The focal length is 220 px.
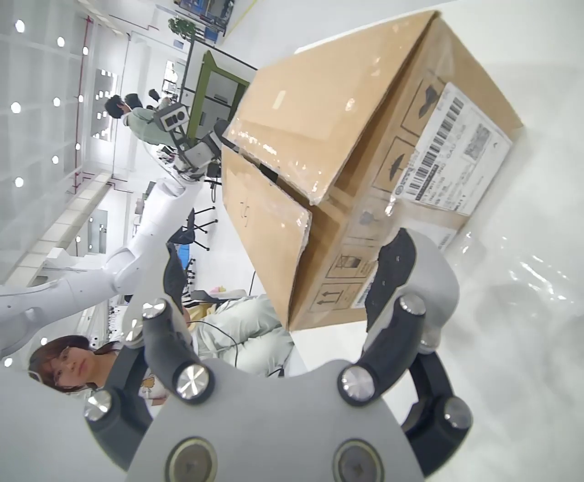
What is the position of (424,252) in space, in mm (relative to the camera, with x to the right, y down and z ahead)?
(54, 9, 81)

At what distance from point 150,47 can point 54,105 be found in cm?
254.2

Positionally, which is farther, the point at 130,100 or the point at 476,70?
the point at 130,100

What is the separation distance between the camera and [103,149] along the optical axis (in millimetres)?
5365

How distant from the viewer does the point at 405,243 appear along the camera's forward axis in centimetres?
9.0

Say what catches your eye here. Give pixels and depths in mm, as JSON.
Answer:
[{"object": "box", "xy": [328, 136], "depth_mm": 144}]

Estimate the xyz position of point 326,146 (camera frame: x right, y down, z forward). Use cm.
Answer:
(2.8, -5.6, 14.3)

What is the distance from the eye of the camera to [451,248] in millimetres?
215

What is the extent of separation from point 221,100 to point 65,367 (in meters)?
1.85

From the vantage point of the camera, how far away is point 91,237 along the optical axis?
17.038ft

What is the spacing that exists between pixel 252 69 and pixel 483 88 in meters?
2.00

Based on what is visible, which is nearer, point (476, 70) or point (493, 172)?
point (476, 70)

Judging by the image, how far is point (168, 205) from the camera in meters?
0.55

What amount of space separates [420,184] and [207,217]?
11.891 ft

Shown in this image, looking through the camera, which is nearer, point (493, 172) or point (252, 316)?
point (493, 172)

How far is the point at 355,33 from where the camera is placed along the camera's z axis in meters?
0.15

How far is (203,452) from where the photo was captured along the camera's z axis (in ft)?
0.14

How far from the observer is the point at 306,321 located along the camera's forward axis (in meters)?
0.19
